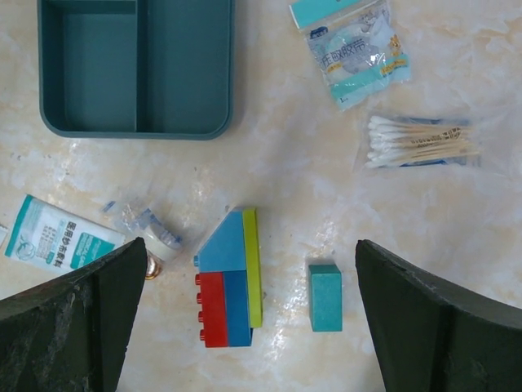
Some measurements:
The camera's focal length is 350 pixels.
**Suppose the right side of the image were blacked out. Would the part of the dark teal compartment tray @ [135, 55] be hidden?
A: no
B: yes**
A: no

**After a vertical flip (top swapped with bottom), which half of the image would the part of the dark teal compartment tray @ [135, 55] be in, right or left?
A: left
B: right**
A: left

